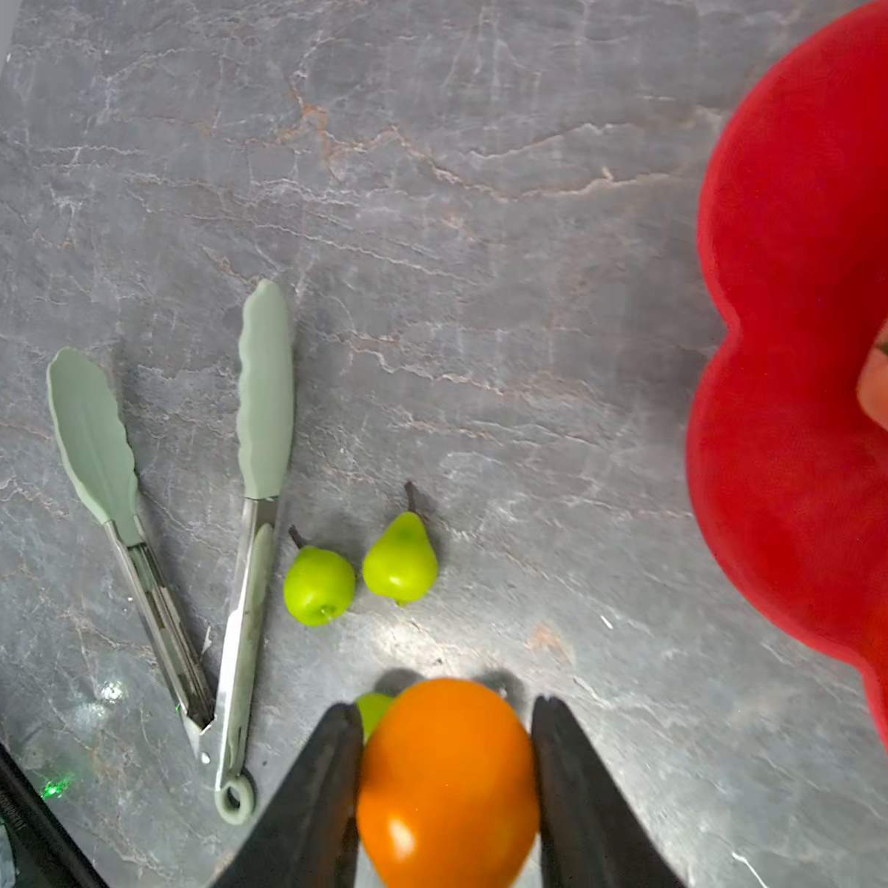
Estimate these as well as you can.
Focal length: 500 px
Measured directly from the gripper's fingertips, is the fruit bowl located at (824, 475) more than 0.2m away? Answer yes or no.
No.

The fruit bowl located at (824, 475): which way does the tangerine located at (448, 778) have to move to get there, right or left?
right

Relative to where the fruit bowl located at (824, 475) is in the frame, is the tangerine located at (448, 778) up or down?
down

For the fruit bowl located at (824, 475) to reach the tangerine located at (448, 778), which depth direction relative to the camera is needed: farther or closer?
closer

